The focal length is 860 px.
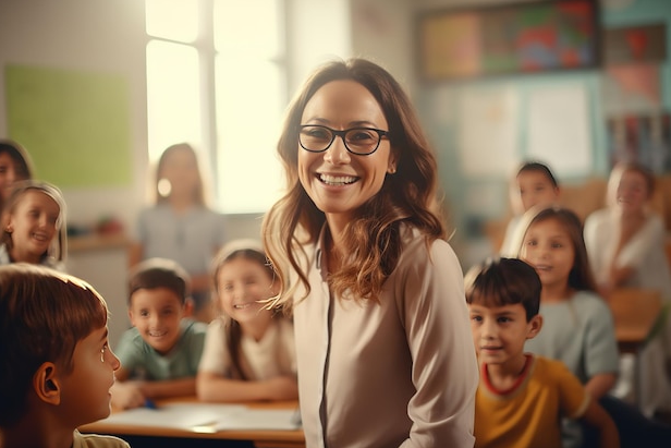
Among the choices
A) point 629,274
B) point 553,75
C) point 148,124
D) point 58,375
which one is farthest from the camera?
point 553,75

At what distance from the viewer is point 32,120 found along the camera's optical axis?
283cm

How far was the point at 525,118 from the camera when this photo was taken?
5.93 meters

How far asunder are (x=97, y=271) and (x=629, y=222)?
80.5 inches

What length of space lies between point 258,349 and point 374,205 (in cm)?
75

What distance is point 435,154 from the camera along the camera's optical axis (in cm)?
109

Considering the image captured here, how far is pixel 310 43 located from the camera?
17.0 ft

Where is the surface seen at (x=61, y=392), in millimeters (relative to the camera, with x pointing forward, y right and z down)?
(907, -291, 179)

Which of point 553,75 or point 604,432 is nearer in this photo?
point 604,432

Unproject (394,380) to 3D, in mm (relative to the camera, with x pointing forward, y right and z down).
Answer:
(1014, 70, 186)

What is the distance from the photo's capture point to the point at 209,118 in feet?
14.3

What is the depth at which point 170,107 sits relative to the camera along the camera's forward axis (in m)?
3.95

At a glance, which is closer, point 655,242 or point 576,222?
point 576,222

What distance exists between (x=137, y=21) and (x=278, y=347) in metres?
1.92

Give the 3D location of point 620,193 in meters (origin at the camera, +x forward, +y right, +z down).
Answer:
(1.60, 0.53, -0.06)

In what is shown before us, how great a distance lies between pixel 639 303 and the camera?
2255mm

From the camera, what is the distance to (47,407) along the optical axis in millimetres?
911

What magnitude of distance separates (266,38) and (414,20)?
1.68 m

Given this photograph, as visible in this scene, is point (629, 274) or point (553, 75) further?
point (553, 75)

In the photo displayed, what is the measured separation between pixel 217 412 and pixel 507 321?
71 centimetres

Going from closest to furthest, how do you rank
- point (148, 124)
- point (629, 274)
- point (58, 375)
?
point (58, 375)
point (629, 274)
point (148, 124)

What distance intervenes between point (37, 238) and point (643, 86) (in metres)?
5.16

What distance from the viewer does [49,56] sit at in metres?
2.82
